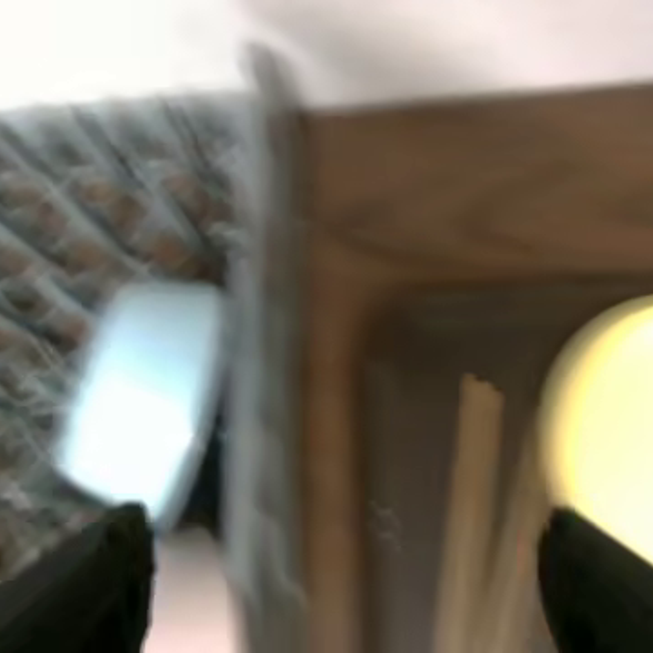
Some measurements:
What lateral correction lines the TCP up with the light-blue bowl at (146,409), in cm? -> left 8.1
What advance is still needed to bring the fingertips level with the light-blue bowl at (146,409), in cm? -> 12.9
